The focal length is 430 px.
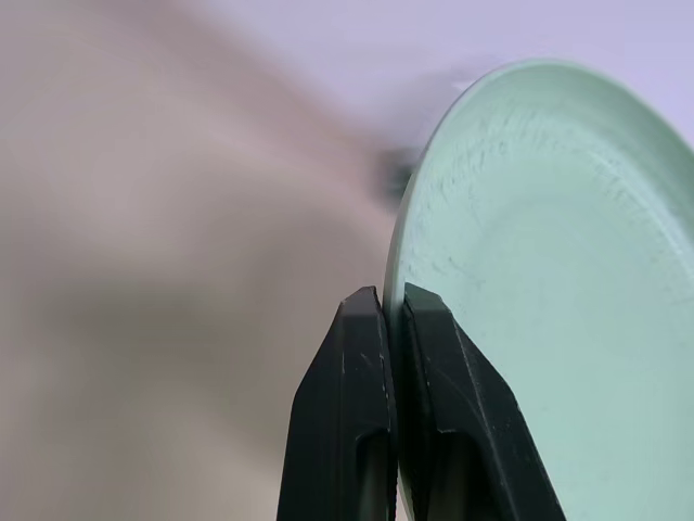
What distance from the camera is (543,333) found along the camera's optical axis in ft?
0.449

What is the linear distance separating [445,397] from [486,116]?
10.4 centimetres

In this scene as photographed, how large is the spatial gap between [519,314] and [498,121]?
6.4cm

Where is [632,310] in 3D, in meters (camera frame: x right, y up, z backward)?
(0.114, -0.019, -0.168)

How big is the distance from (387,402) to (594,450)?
11.0cm

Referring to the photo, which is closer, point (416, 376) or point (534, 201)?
point (416, 376)

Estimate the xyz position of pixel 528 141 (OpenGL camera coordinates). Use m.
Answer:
(0.064, 0.043, -0.150)

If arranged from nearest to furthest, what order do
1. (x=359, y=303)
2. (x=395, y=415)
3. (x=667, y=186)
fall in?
(x=395, y=415) < (x=359, y=303) < (x=667, y=186)

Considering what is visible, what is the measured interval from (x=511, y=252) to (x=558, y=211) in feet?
0.109

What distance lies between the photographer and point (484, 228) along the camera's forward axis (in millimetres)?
134

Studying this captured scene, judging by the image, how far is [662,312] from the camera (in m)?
0.179

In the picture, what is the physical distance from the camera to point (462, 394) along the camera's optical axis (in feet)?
0.210

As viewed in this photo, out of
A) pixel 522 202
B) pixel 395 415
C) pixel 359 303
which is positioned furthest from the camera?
pixel 522 202

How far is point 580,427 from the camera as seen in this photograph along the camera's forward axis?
13.5 cm

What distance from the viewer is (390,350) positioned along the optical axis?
8.2cm

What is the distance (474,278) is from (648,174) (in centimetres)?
11.6

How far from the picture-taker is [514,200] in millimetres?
144

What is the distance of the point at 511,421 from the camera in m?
0.063

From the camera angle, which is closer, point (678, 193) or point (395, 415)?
point (395, 415)

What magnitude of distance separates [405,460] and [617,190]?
0.522 ft

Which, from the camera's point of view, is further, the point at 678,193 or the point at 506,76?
the point at 678,193

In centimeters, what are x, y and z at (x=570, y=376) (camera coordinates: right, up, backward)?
(7.3, -3.7, -13.8)

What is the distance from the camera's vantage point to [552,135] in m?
0.157
